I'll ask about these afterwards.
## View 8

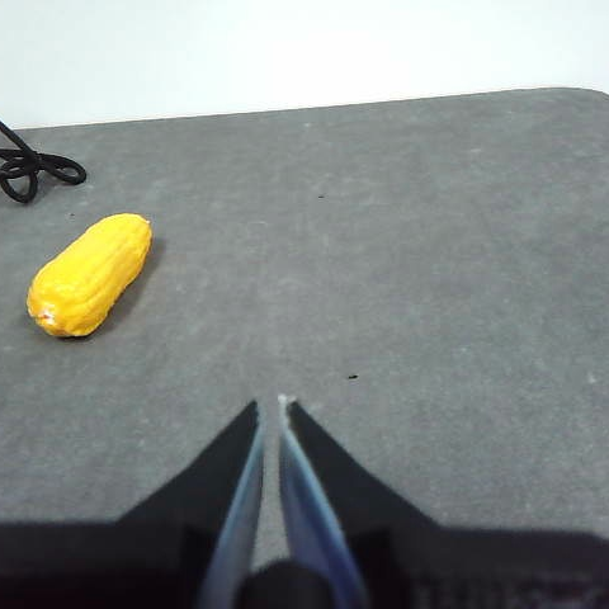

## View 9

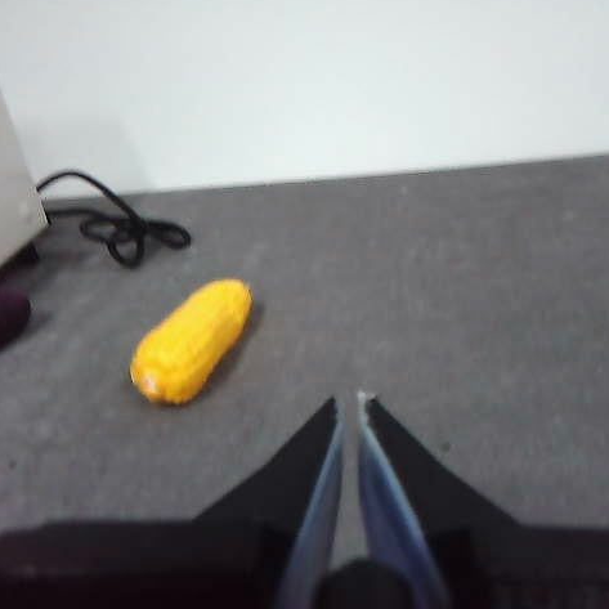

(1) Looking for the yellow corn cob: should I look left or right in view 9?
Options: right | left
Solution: left
